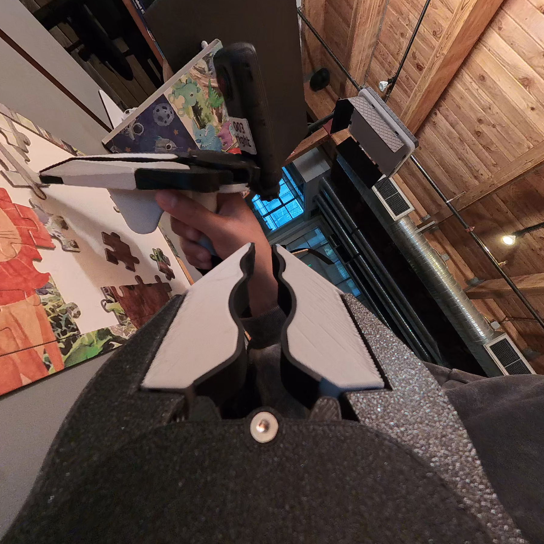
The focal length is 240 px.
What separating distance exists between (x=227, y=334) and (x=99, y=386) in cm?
3.5

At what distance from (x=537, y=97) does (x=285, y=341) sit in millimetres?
3449

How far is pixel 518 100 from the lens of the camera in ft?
7.446

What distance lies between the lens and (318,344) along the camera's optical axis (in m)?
0.075

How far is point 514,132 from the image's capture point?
8.008 ft

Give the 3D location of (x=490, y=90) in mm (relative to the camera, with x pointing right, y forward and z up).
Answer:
(2158, 2430, 1792)

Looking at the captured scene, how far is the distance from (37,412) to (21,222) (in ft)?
0.379

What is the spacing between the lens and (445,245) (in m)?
4.232

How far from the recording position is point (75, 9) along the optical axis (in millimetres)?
1303

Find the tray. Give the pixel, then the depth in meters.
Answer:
(81,205), 0.214 meters

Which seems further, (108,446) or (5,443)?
(5,443)

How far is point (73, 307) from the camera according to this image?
15.1 cm

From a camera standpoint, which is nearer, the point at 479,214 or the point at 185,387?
the point at 185,387

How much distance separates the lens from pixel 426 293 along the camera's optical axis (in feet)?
13.969

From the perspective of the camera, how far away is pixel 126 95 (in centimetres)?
285.5

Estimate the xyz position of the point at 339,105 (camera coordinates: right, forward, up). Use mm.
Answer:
(235, 849, 583)

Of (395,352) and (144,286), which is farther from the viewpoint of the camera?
(144,286)

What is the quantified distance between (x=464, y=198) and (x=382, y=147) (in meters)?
2.881

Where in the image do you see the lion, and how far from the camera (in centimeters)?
(2, 230), 13.5 centimeters
